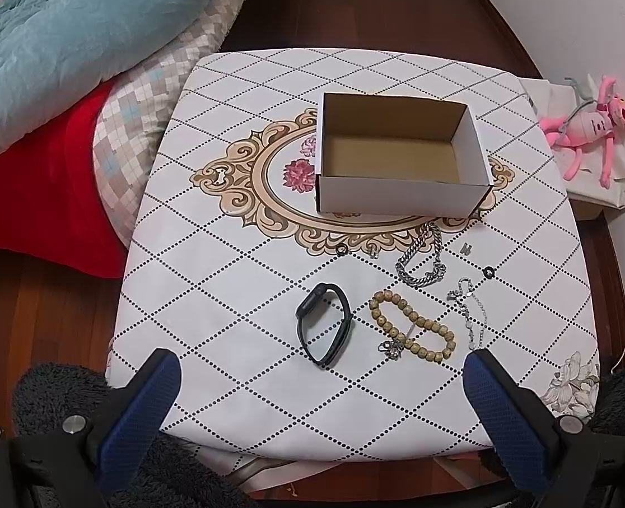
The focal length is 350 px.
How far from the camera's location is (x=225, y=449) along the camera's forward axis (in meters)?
0.288

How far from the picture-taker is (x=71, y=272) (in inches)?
33.12

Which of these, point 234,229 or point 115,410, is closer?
point 115,410

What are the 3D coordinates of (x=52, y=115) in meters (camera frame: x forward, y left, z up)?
(0.365, 0.382, 0.201)

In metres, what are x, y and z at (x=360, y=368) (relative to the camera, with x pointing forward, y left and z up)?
(0.313, -0.046, -0.109)

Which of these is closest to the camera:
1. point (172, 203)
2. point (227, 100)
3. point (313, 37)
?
point (172, 203)

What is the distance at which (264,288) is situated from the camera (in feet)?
1.135

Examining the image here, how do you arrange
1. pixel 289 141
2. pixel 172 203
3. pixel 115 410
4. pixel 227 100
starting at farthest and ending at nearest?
pixel 227 100 → pixel 289 141 → pixel 172 203 → pixel 115 410

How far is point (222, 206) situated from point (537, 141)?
1.504ft

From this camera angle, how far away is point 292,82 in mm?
462

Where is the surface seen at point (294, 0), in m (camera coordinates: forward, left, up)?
(1.333, 0.093, 1.227)

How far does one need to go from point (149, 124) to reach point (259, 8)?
1293mm

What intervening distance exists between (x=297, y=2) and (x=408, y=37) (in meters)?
0.573

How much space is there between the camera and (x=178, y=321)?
0.334 meters

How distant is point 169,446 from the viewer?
0.869ft

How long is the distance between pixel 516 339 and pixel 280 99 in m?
0.428

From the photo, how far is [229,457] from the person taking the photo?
0.325 metres

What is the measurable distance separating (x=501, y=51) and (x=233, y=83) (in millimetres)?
1378

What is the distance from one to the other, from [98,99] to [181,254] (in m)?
0.288

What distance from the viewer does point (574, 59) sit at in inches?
30.34

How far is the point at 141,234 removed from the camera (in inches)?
14.60

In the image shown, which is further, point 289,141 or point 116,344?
point 289,141

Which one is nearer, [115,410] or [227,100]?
[115,410]
